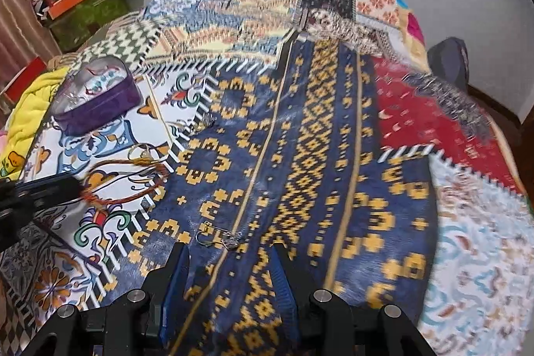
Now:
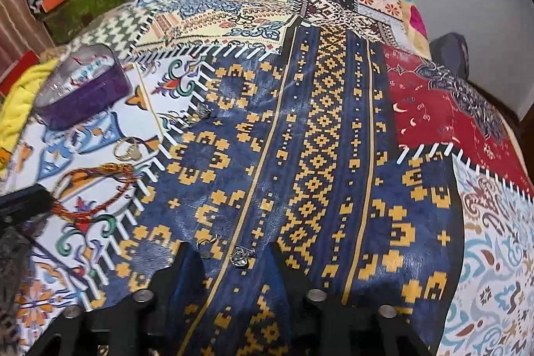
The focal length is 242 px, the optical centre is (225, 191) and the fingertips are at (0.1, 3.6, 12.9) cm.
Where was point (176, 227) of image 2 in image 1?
[184, 221]
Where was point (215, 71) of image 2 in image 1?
[219, 83]
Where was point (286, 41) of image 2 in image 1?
[282, 56]
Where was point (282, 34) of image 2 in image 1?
[279, 49]
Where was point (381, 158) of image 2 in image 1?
[366, 158]
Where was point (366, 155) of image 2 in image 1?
[352, 156]
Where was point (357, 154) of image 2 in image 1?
[344, 156]
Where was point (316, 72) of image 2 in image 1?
[309, 84]
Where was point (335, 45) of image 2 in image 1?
[326, 59]
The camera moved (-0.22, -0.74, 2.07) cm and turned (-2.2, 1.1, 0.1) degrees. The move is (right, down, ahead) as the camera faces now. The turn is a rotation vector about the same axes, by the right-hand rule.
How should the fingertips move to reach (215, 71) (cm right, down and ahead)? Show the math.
Match in image 1: (219, 83)
Lens distortion: too large to triangulate
Estimated depth ≈ 18.4 cm
Right of the camera ≈ -0.9 cm
Down from the camera ≈ -10.0 cm
From the fingertips = (right, down, depth) - fingertips = (-0.9, -10.0, 18.4) - (0.1, 3.6, 12.9) = (-1.0, -13.6, 5.5) cm
Between the fingers? no
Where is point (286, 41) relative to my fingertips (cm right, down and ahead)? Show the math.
Match in image 1: (282, 56)
Lens distortion: too large to triangulate
Estimated depth ≈ 17.2 cm
Right of the camera ≈ 5.1 cm
Down from the camera ≈ -12.8 cm
From the fingertips = (right, down, depth) - fingertips = (5.1, -12.8, 17.2) - (0.1, 3.6, 12.9) = (5.0, -16.4, 4.3) cm
Between the fingers? no
